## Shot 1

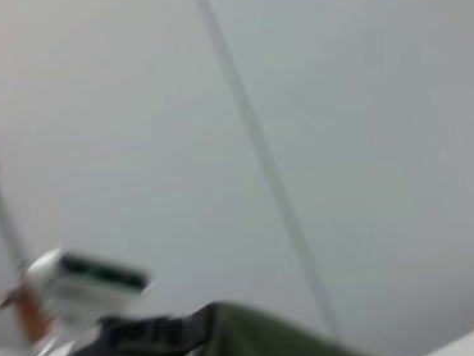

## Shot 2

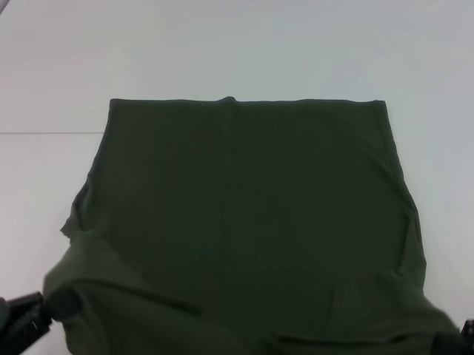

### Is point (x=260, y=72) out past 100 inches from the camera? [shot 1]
Nope

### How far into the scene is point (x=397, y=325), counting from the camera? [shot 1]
I'd say 44.3 inches.

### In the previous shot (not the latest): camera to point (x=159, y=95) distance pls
That's 45.4 inches.

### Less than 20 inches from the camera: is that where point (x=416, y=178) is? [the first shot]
Nope

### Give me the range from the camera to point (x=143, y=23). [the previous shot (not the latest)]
44.8 inches or so.

